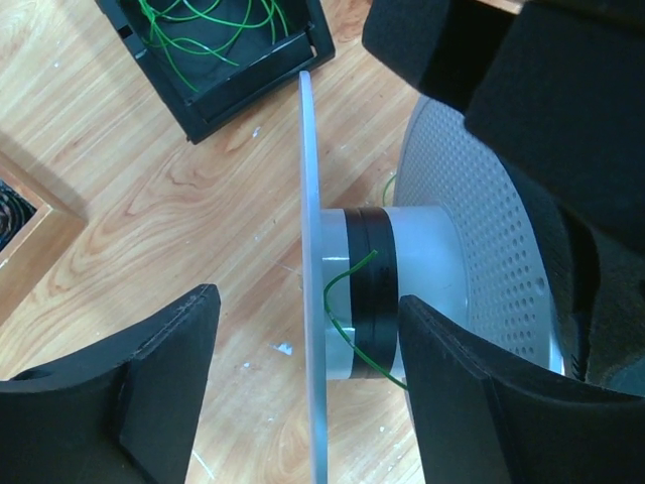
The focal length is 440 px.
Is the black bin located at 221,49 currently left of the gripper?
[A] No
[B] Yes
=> B
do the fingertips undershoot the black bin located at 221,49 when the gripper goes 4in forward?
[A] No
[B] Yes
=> B
